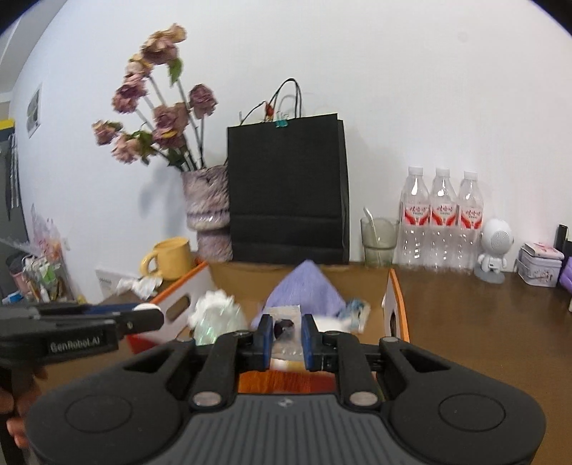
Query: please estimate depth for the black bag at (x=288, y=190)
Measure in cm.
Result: 52 cm.
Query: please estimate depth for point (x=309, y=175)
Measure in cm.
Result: 49 cm.
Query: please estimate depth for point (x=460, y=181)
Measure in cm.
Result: 48 cm.
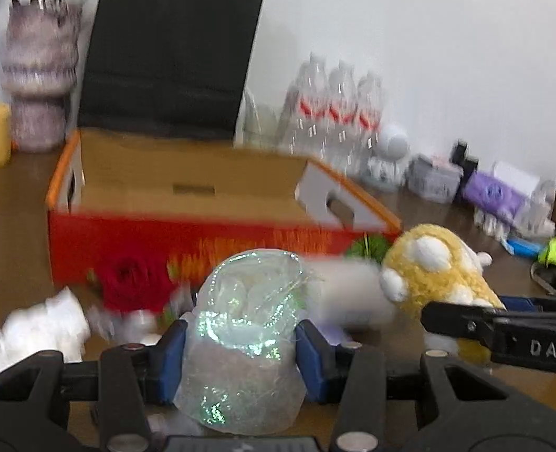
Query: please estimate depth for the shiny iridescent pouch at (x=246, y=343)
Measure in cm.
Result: 13 cm.
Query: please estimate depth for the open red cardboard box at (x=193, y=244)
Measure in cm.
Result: 30 cm.
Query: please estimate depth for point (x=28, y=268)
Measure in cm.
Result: 29 cm.
